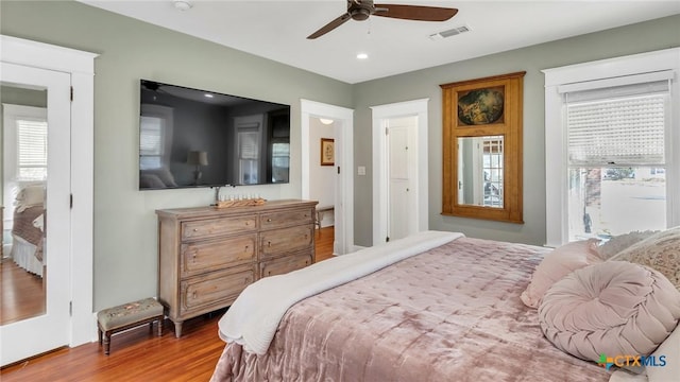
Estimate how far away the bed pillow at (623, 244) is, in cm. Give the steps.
Edges: (602, 259), (656, 230)
Real size ≈ 30.7 cm
Size in the image = √((656 - 602)² + (259 - 230)²) = 61 px
Focal length ≈ 340 px
Distance from the camera = focal length · real size / size in the image = 340 · 30.7 / 61 = 171.1 cm
